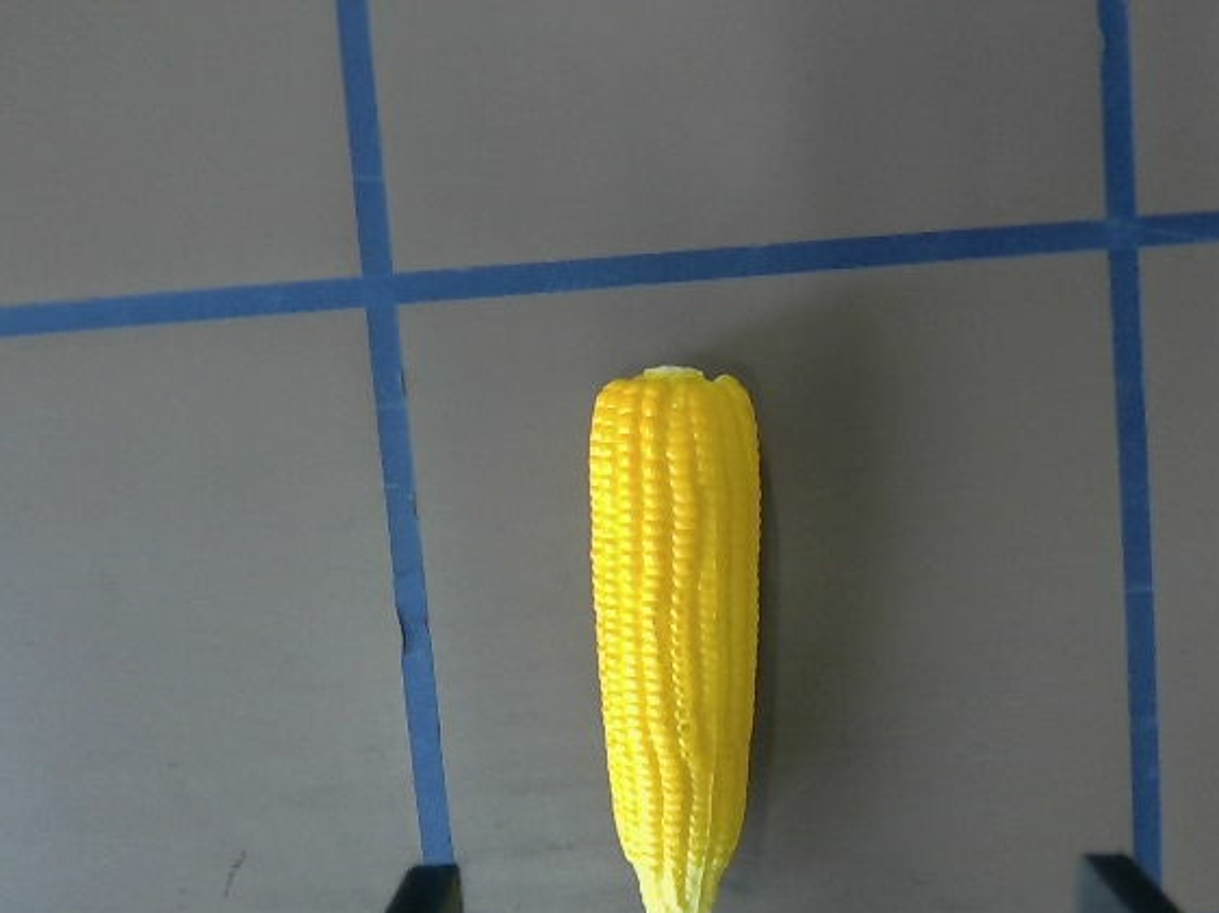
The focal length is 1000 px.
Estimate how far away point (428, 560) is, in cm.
33.2
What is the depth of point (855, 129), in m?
0.320
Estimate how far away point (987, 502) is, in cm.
33.3
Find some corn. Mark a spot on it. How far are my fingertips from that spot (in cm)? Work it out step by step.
Where the fingertips would meet: at (760, 884), depth ≈ 16.0 cm
Corn: at (673, 443), depth ≈ 28.7 cm
Ahead = object depth - fingertip depth = 28.7 - 16.0 = 12.7 cm
Right of the fingertips ≈ -1.5 cm
Down from the fingertips ≈ -8.0 cm
Straight-line distance = √(ahead² + right² + down²) = √(12.7² + (-1.5)² + (-8.0)²) = 15.1 cm
